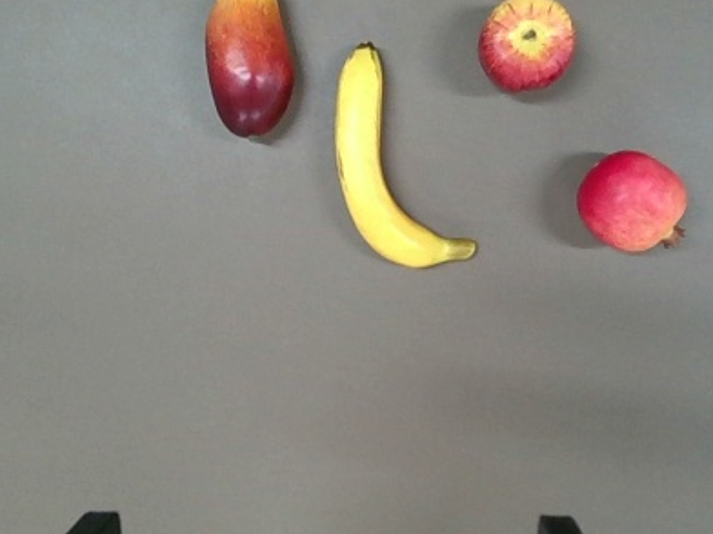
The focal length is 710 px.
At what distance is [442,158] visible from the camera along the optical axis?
59.2 centimetres

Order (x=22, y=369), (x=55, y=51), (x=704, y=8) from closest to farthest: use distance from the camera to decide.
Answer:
1. (x=704, y=8)
2. (x=55, y=51)
3. (x=22, y=369)

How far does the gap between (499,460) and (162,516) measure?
31.9 centimetres

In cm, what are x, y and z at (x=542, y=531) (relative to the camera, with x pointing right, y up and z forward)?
(3.9, -5.5, 14.3)

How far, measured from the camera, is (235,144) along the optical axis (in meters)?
0.607

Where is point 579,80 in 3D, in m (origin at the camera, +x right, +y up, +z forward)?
(0.182, 0.152, 0.572)

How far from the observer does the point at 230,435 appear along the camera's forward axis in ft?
2.111

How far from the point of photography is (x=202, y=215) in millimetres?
618

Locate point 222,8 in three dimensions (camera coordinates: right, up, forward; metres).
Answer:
(-0.102, 0.198, 0.544)

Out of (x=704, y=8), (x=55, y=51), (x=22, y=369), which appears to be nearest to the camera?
(x=704, y=8)

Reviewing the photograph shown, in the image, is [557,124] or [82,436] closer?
[557,124]

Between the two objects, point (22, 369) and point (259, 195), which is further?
point (22, 369)

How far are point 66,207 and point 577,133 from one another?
1.457 feet

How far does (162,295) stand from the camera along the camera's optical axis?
63.1cm

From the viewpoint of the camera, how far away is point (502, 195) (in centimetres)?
59.1

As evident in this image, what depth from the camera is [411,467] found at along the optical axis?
0.632 metres

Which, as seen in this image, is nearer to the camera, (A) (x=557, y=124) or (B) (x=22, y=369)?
(A) (x=557, y=124)

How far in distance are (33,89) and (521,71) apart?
1.347ft

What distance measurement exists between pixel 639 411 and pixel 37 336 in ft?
1.783

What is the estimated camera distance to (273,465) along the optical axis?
0.644m

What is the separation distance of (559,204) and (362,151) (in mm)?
171

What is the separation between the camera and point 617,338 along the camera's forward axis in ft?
1.961

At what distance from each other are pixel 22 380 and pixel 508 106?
0.500 metres
